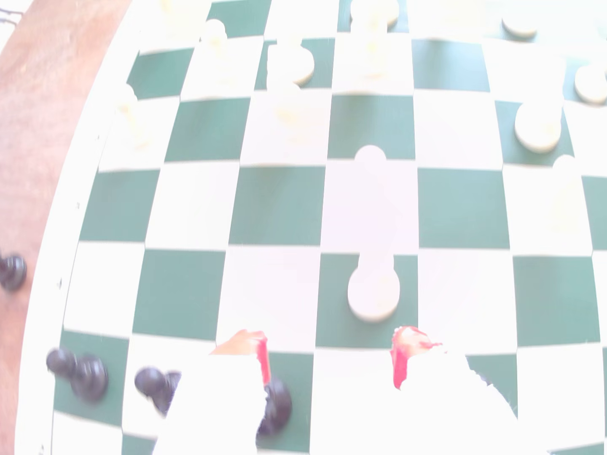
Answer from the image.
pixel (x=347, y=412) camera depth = 17 cm
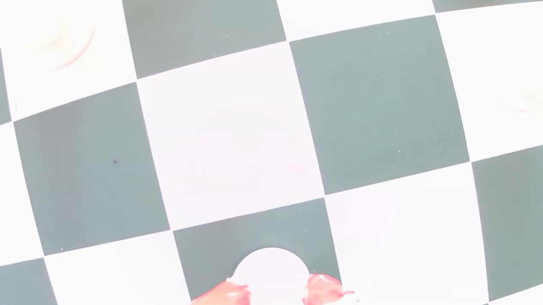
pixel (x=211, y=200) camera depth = 13 cm
